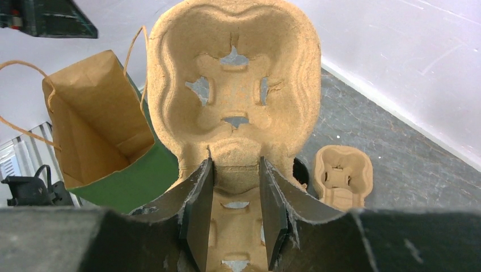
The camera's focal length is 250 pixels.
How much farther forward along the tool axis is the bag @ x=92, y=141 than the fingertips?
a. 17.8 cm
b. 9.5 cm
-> a.
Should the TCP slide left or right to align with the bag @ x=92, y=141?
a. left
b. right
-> a.
